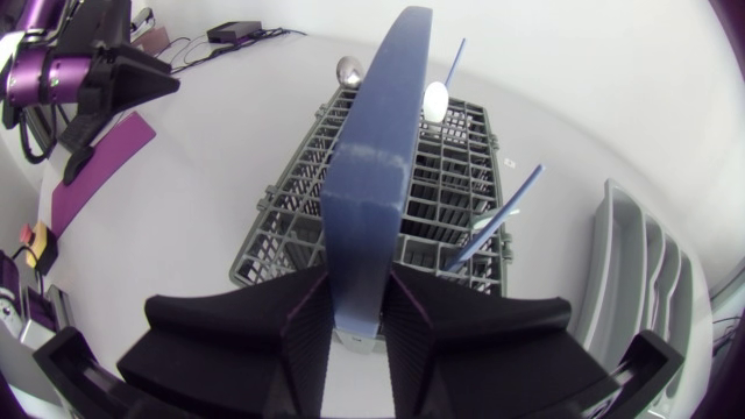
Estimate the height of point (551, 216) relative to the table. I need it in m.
Approx. 0.000 m.
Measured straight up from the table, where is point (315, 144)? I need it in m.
Approx. 0.118 m.
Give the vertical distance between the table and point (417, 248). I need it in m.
Approx. 0.118 m.
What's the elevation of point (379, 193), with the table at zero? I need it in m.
Approx. 0.205 m.
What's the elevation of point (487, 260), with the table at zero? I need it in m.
Approx. 0.117 m.
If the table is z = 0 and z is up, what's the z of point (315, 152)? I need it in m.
Approx. 0.119 m.
